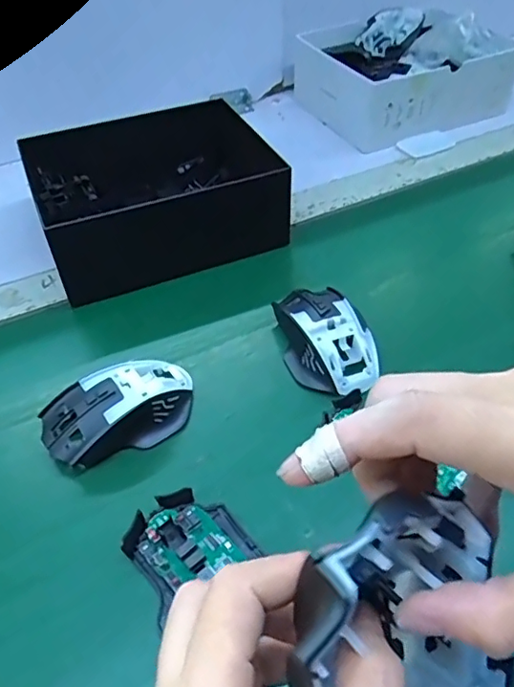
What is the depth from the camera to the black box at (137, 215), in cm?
58.0
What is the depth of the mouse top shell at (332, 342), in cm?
45.8
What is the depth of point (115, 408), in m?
0.393
